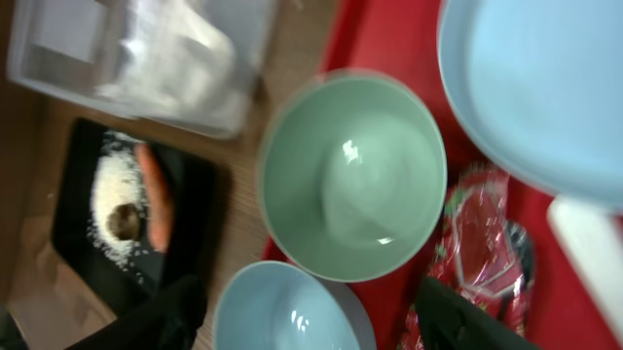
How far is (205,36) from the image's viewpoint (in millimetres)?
294

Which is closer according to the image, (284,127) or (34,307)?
(284,127)

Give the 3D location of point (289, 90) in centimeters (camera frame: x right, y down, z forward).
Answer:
(-1.6, -7.1, 27.0)

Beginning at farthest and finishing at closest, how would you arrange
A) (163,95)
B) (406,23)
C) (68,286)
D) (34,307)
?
1. (34,307)
2. (68,286)
3. (163,95)
4. (406,23)

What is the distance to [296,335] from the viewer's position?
24.1 cm

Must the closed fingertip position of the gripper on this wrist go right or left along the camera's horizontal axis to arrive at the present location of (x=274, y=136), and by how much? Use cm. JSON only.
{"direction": "left", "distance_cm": 2.2}

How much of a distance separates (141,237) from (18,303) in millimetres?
444

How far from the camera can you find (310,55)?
26.1 cm

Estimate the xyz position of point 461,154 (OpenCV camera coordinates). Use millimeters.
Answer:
(92, -12, 189)

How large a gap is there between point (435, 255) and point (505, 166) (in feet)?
0.204

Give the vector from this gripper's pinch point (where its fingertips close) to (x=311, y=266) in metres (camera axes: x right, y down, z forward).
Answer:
(0.002, 0.021, 0.097)

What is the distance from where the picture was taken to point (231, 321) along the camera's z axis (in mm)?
228

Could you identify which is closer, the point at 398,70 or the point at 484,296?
the point at 484,296

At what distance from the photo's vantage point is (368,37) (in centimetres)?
23.0

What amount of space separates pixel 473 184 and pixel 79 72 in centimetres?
51.6

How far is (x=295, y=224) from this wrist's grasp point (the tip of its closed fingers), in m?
0.123

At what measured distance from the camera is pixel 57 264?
51.0 centimetres

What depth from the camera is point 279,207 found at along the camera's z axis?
216 millimetres

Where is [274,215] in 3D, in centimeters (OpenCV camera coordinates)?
(-2.2, 2.8, 21.1)

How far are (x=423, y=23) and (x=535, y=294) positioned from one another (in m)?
0.174

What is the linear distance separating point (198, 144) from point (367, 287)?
224 mm

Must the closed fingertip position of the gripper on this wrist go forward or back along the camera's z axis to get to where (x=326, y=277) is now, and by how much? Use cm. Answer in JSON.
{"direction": "forward", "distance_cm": 8.7}

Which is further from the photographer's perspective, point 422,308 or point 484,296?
point 484,296

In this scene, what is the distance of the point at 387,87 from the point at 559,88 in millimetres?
88

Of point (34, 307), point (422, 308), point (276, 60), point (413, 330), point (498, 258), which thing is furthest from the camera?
point (34, 307)

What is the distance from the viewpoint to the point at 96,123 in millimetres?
439

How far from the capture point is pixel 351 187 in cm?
22.6
